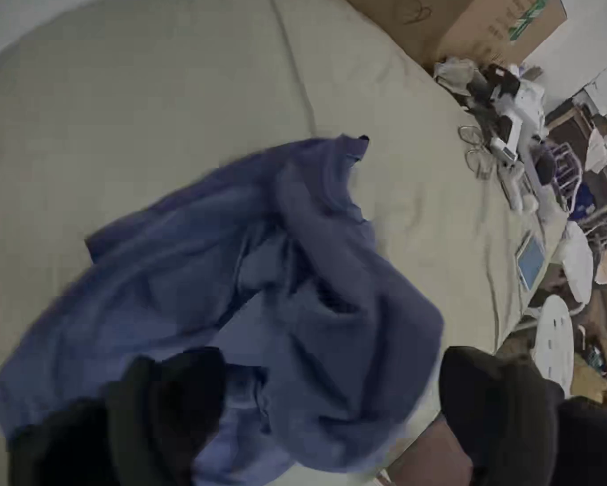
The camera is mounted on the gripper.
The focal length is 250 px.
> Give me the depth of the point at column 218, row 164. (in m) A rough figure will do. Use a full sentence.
The range from the camera to the point at column 218, row 164 is 0.23 meters.
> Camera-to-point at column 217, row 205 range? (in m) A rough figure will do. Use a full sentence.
The camera is separated from the point at column 217, row 205 by 0.21 meters.
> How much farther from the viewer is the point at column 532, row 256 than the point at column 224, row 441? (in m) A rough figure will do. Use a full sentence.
Depth-wise, the point at column 532, row 256 exceeds the point at column 224, row 441 by 0.20 meters.
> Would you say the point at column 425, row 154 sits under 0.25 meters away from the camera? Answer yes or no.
No.
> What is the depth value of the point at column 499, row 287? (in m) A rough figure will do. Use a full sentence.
The point at column 499, row 287 appears at a camera distance of 0.31 meters.
